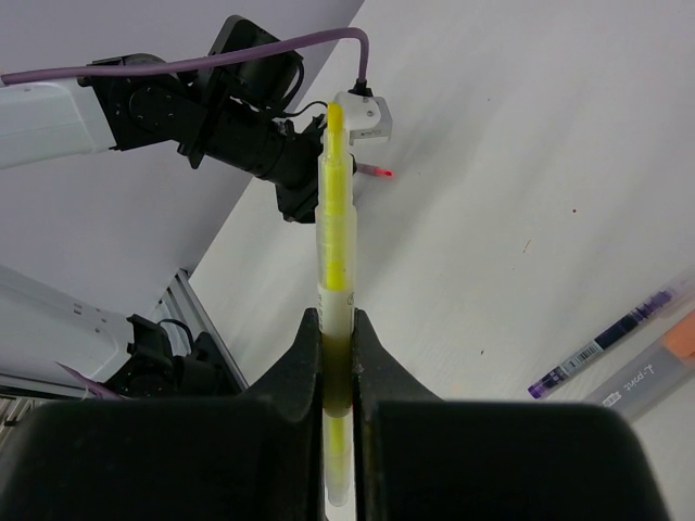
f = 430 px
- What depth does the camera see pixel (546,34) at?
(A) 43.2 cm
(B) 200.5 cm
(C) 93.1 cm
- A
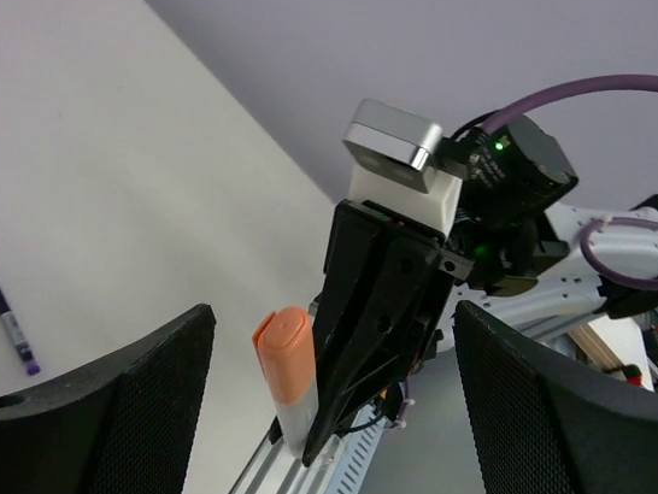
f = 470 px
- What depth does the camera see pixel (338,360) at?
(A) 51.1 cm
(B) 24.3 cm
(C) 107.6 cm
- B
